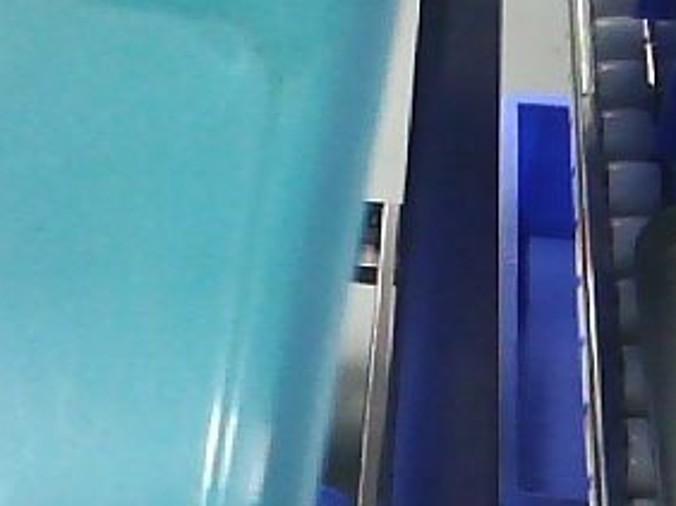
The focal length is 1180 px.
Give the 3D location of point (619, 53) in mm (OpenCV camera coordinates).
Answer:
(146, -104, 656)

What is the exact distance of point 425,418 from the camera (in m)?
0.439

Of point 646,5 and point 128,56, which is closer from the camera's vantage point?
point 128,56

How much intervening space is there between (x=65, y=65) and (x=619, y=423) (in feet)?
1.041

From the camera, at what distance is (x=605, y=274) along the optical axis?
0.540 m

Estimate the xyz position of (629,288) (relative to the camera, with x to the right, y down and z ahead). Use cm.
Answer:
(12.4, 1.6, 52.9)

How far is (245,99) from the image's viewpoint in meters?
0.257

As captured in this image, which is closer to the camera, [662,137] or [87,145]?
[87,145]

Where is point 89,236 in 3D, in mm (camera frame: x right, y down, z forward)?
(-46, -3, 215)

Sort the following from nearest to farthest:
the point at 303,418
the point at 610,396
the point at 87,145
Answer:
the point at 303,418 → the point at 87,145 → the point at 610,396

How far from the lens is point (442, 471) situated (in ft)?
1.401

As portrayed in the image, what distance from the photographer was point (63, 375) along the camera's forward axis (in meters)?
0.205

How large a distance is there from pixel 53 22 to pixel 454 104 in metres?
0.313

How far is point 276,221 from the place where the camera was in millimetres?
250

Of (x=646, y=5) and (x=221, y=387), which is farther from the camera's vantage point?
(x=646, y=5)

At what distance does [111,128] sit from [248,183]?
1.38 inches

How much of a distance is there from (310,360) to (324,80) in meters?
0.137

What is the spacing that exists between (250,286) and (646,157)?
1.247ft

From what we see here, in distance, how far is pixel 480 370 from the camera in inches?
17.88

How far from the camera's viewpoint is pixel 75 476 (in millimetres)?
203

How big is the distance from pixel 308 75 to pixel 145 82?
38 mm

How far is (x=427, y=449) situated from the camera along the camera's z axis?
1.415 feet

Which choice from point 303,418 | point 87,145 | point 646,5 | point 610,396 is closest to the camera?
point 303,418
